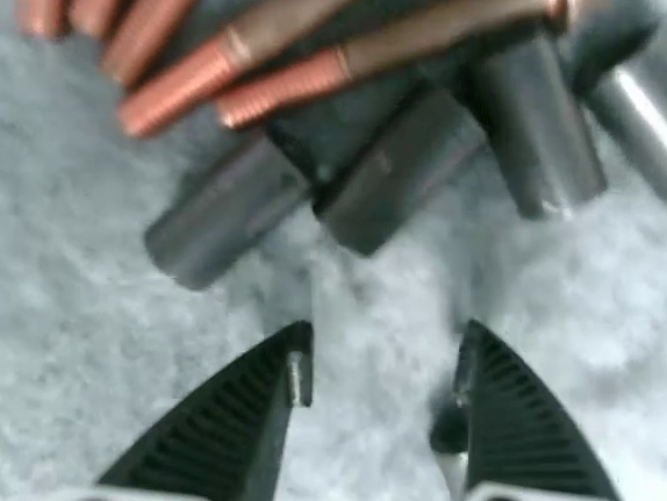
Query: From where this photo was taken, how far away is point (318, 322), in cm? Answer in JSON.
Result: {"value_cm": 12.5}
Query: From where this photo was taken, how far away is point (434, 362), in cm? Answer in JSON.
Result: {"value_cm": 12.7}
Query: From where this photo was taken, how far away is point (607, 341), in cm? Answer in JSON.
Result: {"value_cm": 12.5}
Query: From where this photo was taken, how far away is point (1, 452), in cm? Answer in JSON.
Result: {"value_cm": 13.9}
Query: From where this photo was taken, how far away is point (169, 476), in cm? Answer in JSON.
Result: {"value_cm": 8.2}
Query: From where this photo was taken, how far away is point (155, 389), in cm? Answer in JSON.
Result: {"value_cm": 13.2}
